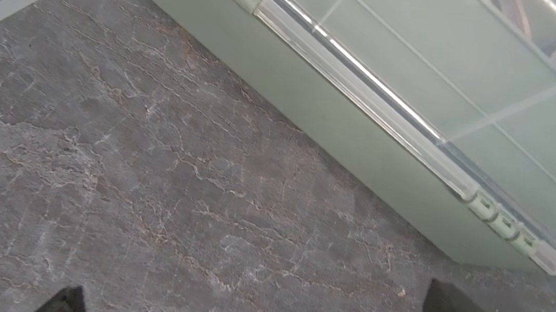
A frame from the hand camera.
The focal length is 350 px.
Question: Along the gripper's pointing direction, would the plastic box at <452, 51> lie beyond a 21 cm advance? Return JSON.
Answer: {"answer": false}

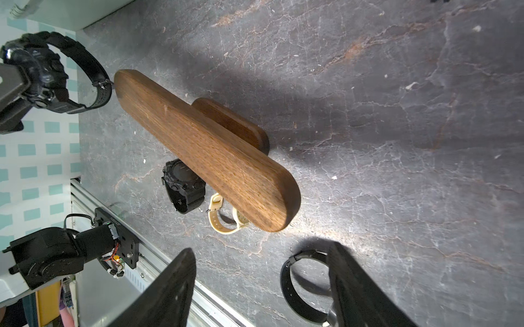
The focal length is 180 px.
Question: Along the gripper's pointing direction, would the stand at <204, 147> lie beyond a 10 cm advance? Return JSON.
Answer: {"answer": false}

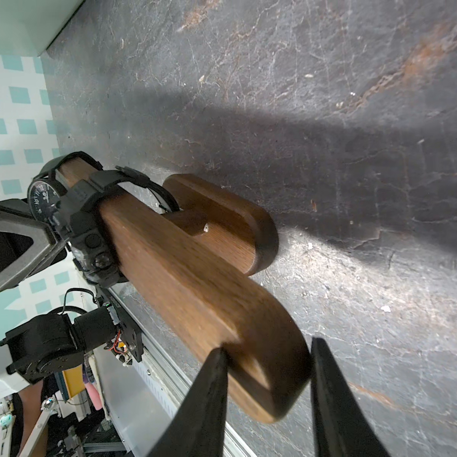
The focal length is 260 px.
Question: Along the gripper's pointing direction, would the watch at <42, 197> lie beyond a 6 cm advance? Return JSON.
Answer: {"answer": true}

